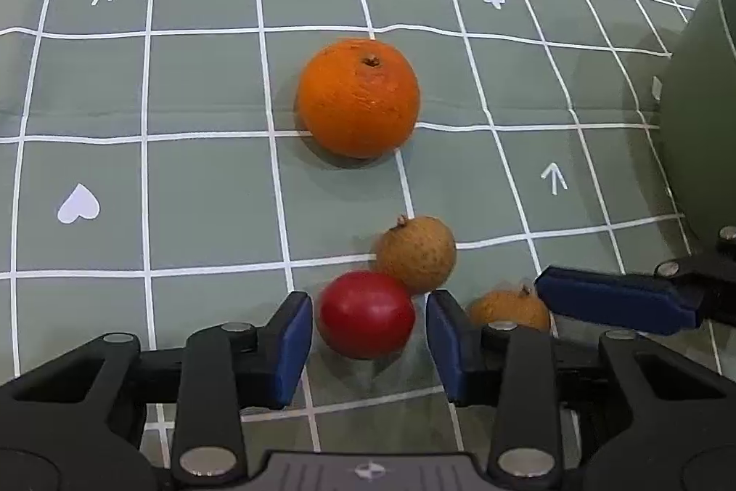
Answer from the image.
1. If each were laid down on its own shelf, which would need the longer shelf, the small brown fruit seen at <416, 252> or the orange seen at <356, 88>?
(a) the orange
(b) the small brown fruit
a
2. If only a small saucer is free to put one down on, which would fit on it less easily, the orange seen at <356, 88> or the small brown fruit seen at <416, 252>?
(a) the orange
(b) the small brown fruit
a
